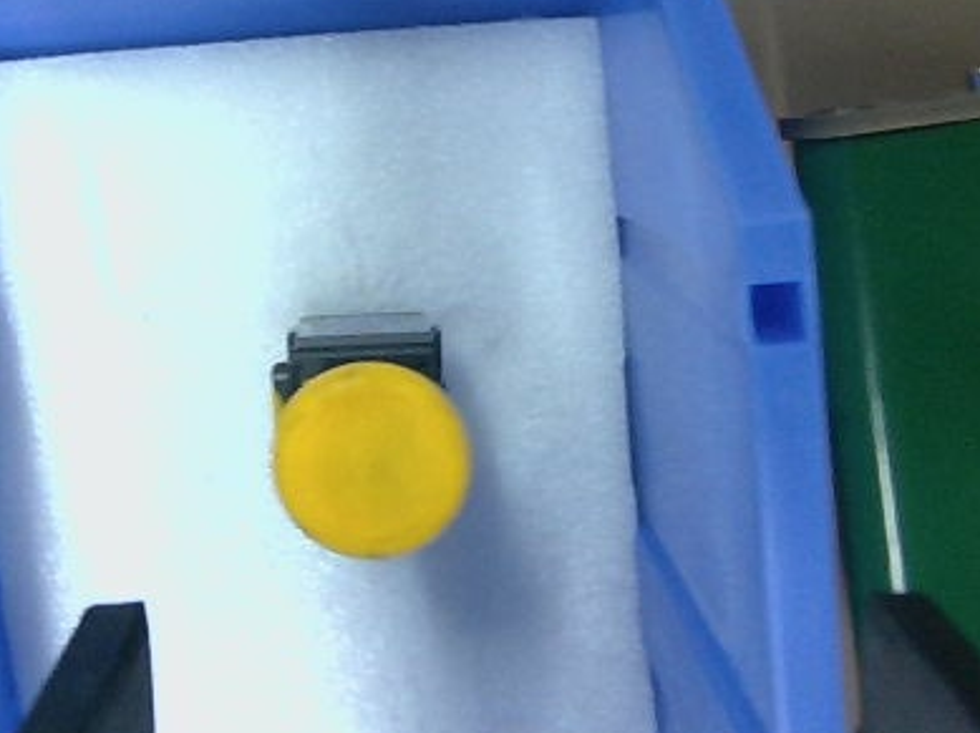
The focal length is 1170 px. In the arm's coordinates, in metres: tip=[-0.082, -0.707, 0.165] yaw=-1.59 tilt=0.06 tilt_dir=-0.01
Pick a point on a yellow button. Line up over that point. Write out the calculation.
Yellow button: at (376, 452)
Where the gripper would land: (475, 492)
Error right in the picture ≈ -0.019 m
Error up in the picture ≈ 0.009 m
Picture right, in the arm's axes = (cos(yaw), sin(yaw)) = (cos(-1.59), sin(-1.59)) = (-0.019, -1.000)
Picture up, in the arm's axes = (-sin(yaw), cos(yaw)) = (1.000, -0.019)
Move = error right × picture right + error up × picture up = -0.019 × (-0.019, -1.000) + 0.009 × (1.000, -0.019) = (0.009, 0.019) m
New position = tip + move = (-0.082, -0.707) + (0.009, 0.019) = (-0.073, -0.688) m
Distance to move = √(0.009² + 0.019²) = 0.021 m
Already lined up (within 0.02 m)? 0.021 ≥ 0.02, so no
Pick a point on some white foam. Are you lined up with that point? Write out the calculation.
White foam: at (157, 207)
Where the gripper would land: (475, 492)
Error right in the picture ≈ -0.076 m
Error up in the picture ≈ 0.052 m
Picture right, in the arm's axes = (cos(yaw), sin(yaw)) = (cos(-1.59), sin(-1.59)) = (-0.019, -1.000)
Picture up, in the arm's axes = (-sin(yaw), cos(yaw)) = (1.000, -0.019)
Move = error right × picture right + error up × picture up = -0.076 × (-0.019, -1.000) + 0.052 × (1.000, -0.019) = (0.053, 0.075) m
New position = tip + move = (-0.082, -0.707) + (0.053, 0.075) = (-0.029, -0.632) m
Distance to move = √(0.053² + 0.075²) = 0.092 m
Lined up (within 0.02 m)? 0.092 ≥ 0.02, so no
